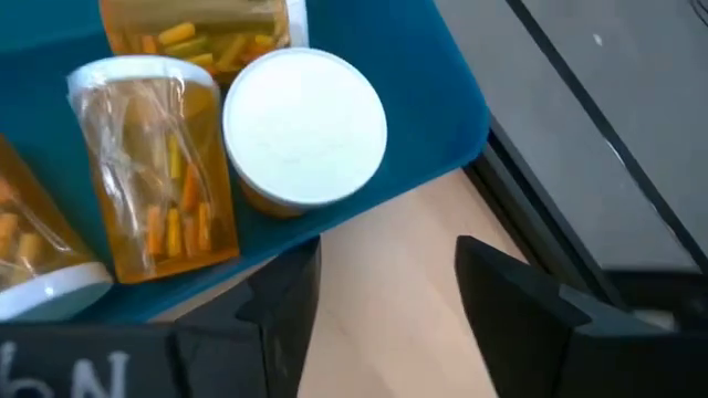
end effector line-up move for the blue bin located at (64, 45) - Left by 12.6 cm; up by 6.3 cm
